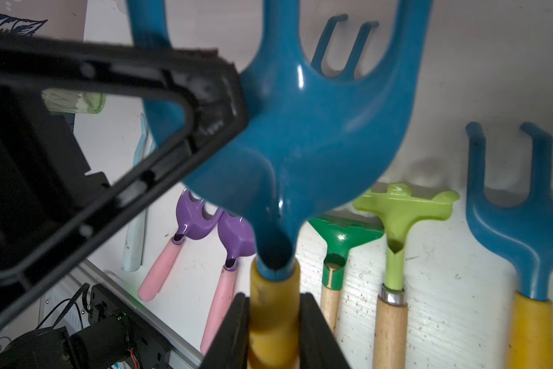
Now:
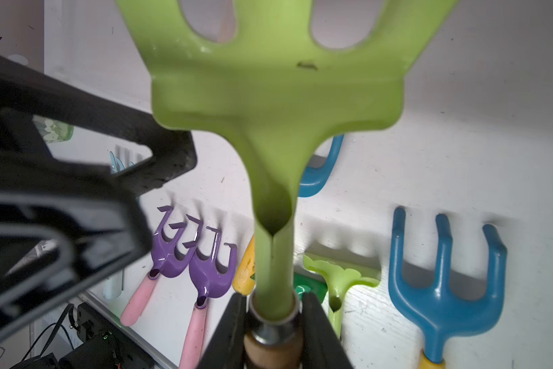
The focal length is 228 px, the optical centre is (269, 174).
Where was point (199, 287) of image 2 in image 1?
[228, 248]
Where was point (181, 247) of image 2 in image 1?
[209, 207]
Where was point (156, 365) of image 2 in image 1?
[172, 350]
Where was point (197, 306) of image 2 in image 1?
[226, 268]
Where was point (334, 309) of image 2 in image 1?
[395, 251]
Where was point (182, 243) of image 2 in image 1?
[210, 201]
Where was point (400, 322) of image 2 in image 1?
[480, 263]
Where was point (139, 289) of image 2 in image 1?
[161, 257]
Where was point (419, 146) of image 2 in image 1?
[493, 50]
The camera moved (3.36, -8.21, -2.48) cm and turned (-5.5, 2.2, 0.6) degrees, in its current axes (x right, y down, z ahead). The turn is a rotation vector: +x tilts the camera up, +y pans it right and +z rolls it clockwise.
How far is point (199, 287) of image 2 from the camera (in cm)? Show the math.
Match in image 1: (228, 248)
Lens distortion: small, but non-square pixels can throw off triangulation
Estimated depth ≈ 29.5 cm
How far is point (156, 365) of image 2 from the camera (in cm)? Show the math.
Match in image 1: (172, 350)
Lens distortion: small, but non-square pixels can throw off triangulation
Estimated depth ≈ 36.1 cm
